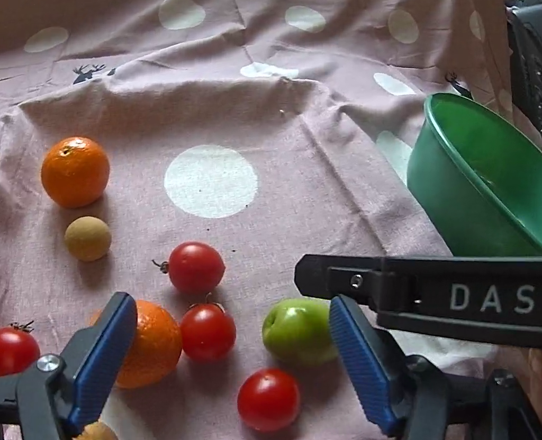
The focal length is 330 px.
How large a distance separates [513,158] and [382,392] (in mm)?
342

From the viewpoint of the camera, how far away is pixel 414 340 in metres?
0.172

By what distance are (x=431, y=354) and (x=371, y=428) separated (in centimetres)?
6.9

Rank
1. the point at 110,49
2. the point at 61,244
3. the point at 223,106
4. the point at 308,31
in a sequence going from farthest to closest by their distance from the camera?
the point at 308,31 > the point at 110,49 > the point at 223,106 > the point at 61,244

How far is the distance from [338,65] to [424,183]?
10.66 inches

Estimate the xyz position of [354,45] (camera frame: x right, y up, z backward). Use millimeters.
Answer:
(146, 288, -474)

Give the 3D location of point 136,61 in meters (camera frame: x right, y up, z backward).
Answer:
(-0.127, 0.156, -0.269)

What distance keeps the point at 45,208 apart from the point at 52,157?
0.135 feet

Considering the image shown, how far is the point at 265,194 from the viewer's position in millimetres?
233

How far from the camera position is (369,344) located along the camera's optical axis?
0.082 metres

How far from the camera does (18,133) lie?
180mm

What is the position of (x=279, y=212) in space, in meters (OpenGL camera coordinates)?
(0.006, 0.005, -0.225)

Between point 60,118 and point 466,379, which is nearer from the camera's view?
point 466,379

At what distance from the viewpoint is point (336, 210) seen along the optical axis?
226 millimetres

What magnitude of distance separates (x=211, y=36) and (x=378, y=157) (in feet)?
0.860

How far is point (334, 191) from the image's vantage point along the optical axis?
0.233 metres

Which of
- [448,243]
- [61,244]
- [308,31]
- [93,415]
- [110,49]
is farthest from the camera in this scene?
[308,31]

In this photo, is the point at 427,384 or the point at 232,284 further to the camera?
the point at 232,284

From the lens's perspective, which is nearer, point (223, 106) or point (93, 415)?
point (93, 415)

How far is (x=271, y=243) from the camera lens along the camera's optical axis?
20.7 centimetres

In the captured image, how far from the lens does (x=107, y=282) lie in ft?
0.538

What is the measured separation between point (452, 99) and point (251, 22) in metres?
0.293

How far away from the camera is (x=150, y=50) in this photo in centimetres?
33.5
